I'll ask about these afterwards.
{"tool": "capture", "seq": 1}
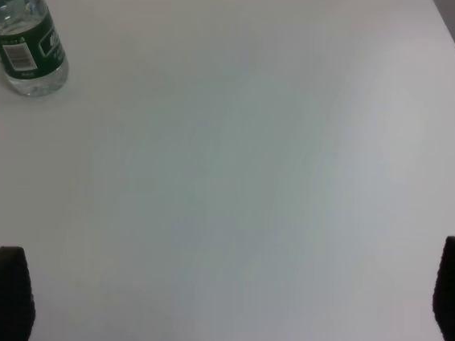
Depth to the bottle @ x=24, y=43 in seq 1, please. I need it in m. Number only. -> 0.431
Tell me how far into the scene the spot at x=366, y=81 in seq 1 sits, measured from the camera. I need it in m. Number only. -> 0.486
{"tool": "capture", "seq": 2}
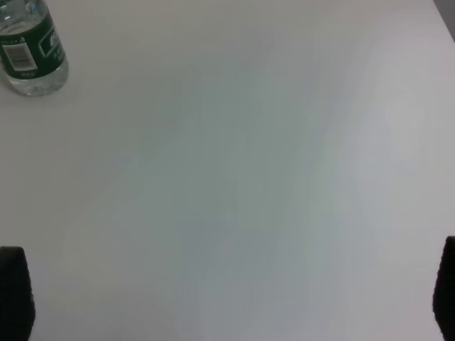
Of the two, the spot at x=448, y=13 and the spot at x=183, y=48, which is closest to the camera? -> spot at x=183, y=48
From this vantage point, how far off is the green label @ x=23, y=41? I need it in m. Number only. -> 0.428
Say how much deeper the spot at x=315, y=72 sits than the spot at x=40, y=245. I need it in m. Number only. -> 0.129
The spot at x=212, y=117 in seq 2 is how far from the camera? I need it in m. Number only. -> 0.451
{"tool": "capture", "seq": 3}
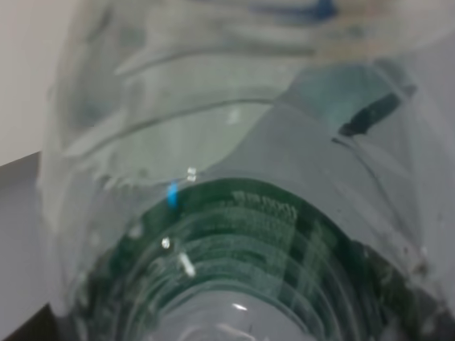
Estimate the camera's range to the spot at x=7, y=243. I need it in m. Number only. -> 0.394
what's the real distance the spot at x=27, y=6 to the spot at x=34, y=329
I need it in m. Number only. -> 0.193
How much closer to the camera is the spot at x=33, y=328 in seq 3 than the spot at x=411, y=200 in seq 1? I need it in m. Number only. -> 0.308
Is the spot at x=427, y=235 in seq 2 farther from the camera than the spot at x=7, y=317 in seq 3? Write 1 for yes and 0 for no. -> 1
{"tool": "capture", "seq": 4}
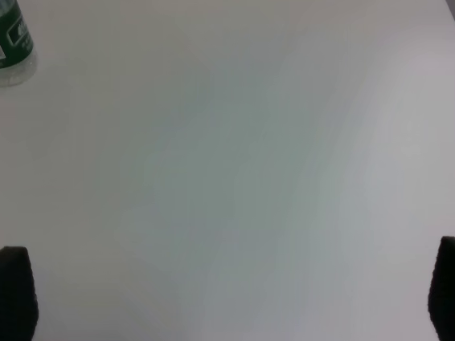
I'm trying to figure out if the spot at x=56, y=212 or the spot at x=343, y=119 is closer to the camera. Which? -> spot at x=56, y=212
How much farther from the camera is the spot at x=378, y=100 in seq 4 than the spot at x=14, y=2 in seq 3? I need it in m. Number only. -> 0.229
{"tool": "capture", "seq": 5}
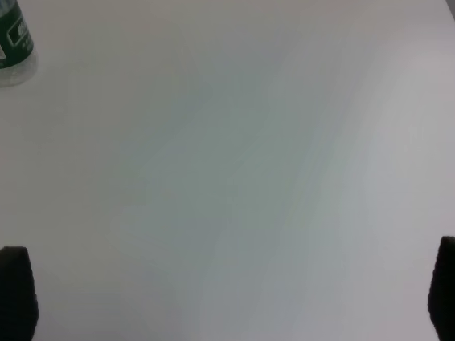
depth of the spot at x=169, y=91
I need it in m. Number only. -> 0.438
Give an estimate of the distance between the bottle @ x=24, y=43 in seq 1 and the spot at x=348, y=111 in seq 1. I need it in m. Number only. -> 0.297
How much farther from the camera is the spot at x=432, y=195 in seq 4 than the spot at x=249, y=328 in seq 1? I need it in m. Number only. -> 0.073
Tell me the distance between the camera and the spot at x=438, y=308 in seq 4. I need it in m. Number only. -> 0.120
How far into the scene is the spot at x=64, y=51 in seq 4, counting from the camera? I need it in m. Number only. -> 0.454
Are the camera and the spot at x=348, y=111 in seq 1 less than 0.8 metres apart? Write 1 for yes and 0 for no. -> 1
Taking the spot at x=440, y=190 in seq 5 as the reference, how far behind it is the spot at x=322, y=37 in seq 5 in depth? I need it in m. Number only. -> 0.099
